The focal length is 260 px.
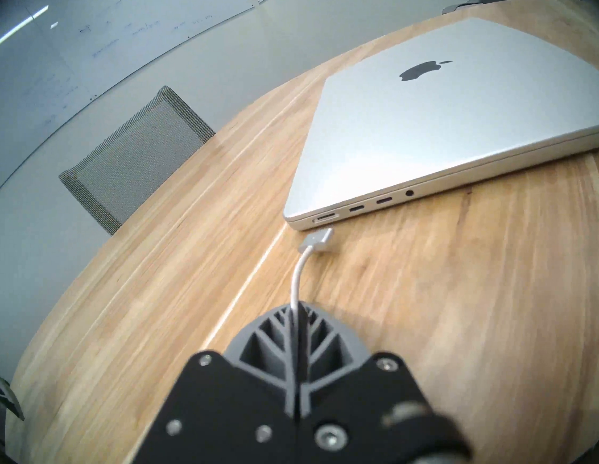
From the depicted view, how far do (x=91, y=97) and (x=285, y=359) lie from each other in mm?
1931

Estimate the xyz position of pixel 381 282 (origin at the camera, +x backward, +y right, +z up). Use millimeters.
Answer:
(-111, 36, -22)

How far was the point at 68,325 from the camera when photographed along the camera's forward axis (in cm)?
29.4

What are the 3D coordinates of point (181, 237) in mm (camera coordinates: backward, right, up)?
(-272, -128, -6)

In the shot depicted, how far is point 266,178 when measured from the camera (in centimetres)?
26.2

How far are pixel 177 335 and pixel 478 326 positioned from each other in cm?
16.3

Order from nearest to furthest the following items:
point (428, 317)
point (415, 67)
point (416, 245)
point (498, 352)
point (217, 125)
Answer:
point (498, 352) < point (428, 317) < point (416, 245) < point (415, 67) < point (217, 125)

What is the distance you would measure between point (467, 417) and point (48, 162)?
1869 mm

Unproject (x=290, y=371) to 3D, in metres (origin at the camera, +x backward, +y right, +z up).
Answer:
(-0.070, -0.003, -0.039)

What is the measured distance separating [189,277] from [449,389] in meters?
0.189

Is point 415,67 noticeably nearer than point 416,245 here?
No

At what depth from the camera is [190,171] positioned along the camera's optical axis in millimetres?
491

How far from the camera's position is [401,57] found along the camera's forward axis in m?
0.263

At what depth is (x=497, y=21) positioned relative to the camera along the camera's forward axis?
27.2 cm

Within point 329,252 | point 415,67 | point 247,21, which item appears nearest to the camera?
point 329,252

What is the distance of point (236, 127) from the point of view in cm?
56.1

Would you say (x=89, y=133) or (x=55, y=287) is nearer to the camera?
(x=55, y=287)

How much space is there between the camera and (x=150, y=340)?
0.169 m

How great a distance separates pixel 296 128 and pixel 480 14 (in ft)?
1.192

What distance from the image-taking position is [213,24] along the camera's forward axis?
5.983ft

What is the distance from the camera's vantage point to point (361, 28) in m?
1.890

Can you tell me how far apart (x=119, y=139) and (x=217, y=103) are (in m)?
1.383
